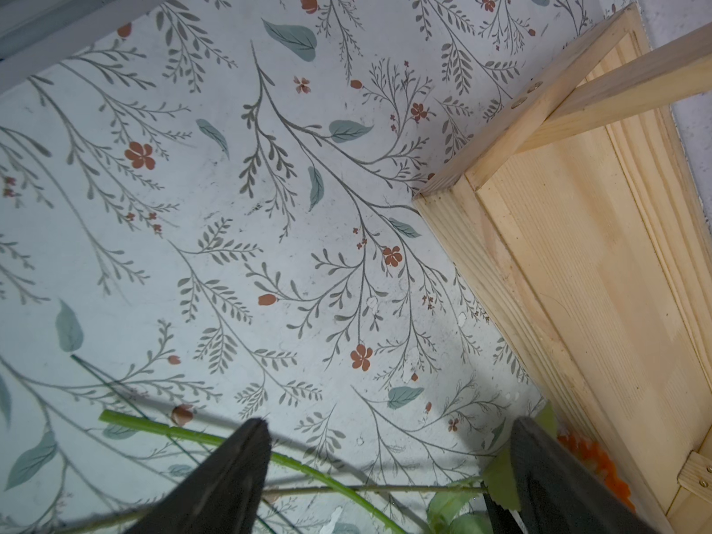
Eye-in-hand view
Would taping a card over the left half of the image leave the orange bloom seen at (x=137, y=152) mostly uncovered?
No

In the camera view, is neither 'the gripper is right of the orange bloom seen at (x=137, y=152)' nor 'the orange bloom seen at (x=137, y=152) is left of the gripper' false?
Yes

